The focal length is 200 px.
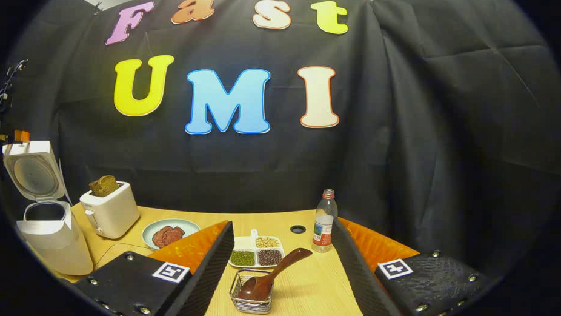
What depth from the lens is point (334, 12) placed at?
760 mm

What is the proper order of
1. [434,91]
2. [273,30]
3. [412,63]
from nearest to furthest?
1. [434,91]
2. [412,63]
3. [273,30]

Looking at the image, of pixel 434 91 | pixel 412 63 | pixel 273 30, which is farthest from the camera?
pixel 273 30

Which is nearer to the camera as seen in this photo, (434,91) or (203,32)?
(434,91)

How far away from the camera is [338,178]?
0.854 meters

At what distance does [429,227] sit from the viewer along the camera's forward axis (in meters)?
0.506

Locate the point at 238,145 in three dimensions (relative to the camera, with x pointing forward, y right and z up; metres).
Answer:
(0.763, -0.168, 0.056)

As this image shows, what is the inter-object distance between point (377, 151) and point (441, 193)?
1.131 ft

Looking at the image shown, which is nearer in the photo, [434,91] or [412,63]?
[434,91]

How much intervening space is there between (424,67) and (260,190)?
3.006ft

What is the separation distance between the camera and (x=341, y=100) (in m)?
0.804

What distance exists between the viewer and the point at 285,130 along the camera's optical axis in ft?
2.574

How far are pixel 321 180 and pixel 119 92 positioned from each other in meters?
1.035

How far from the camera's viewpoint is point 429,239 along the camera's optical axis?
0.492 metres

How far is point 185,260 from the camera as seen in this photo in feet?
0.274

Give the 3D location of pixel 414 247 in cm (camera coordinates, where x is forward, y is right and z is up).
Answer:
(51.9, 48.9, -39.0)

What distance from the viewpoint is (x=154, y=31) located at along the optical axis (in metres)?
0.601

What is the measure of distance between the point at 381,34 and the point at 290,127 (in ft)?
2.596

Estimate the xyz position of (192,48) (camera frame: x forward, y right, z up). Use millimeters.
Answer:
(664, -394, 537)

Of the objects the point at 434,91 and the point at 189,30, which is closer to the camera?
the point at 434,91

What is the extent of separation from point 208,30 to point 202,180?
767 millimetres

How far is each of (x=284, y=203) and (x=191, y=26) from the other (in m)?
1.034

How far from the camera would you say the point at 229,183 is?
780mm
